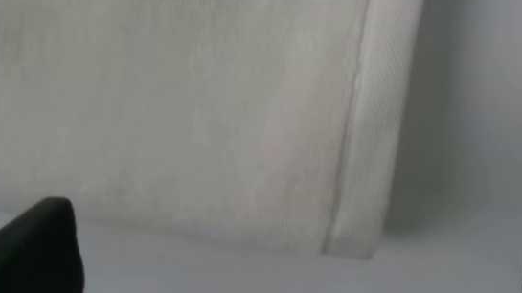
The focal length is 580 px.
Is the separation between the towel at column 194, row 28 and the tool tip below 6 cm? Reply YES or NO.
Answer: NO
